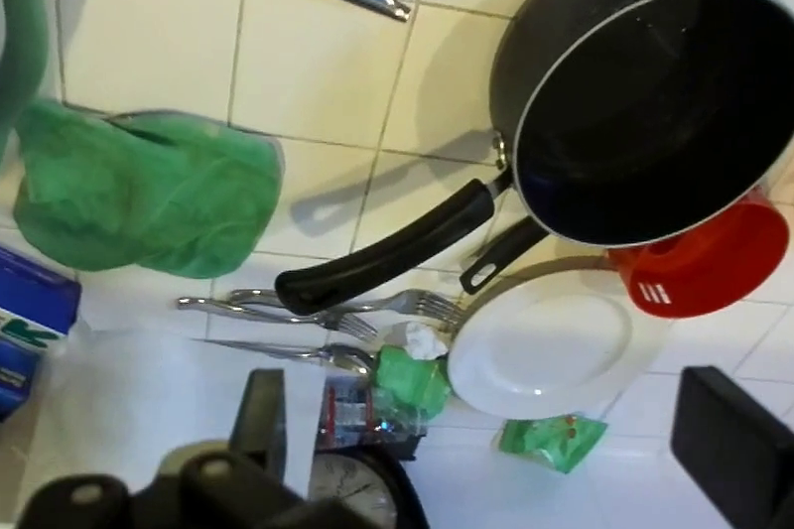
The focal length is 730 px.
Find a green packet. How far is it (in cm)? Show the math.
Pixel: (552, 440)
Opposite edges: (506, 421), (590, 450)
Size in pixels = sqrt((590 - 506)^2 + (450 - 421)^2) = 89 px
Physical size: about 9.3 cm
Distance from the camera = focal length * physical size / size in pixels = 730 * 9.3 / 89 = 76.3 cm
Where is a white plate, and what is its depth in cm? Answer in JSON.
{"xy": [546, 342], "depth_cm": 68.9}
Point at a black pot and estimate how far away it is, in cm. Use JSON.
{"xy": [659, 110], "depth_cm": 53.0}
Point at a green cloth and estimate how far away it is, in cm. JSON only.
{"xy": [153, 194], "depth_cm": 53.9}
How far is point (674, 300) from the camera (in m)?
0.597
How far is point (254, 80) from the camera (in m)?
0.501
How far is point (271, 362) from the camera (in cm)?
68.7
